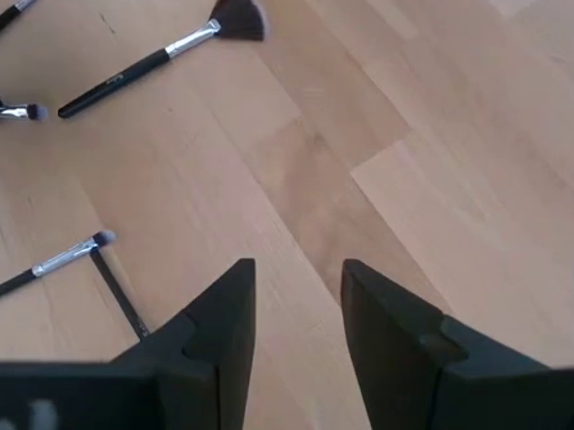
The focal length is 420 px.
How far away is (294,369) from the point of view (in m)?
0.218

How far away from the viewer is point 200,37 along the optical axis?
11.02 inches

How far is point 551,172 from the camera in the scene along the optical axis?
0.795ft

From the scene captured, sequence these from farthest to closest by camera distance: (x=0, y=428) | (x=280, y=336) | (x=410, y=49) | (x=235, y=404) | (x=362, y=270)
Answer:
(x=410, y=49)
(x=280, y=336)
(x=362, y=270)
(x=235, y=404)
(x=0, y=428)

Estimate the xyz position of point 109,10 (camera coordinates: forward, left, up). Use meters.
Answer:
(0.296, 0.129, 0.149)

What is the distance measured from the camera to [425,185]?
244mm

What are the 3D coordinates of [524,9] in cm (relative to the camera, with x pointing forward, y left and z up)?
(27.5, -15.0, 13.0)

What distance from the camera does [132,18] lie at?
0.959 feet

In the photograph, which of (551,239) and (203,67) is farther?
(203,67)

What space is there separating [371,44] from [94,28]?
195mm

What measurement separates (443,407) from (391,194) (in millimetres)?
190

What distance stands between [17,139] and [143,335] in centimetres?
16.2

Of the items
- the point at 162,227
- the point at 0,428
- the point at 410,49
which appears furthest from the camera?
the point at 410,49

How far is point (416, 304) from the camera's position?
81 millimetres

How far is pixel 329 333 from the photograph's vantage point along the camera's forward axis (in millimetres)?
223

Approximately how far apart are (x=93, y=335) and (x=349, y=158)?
0.589 feet

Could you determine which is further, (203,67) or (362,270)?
(203,67)

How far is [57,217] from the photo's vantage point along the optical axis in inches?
9.85

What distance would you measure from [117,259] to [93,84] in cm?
12.6

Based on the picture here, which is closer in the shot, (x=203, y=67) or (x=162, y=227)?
(x=162, y=227)

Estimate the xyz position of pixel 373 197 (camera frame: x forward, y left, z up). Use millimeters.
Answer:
(244, -49, 10)

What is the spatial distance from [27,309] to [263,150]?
16.9cm

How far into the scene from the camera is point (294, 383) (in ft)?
0.710
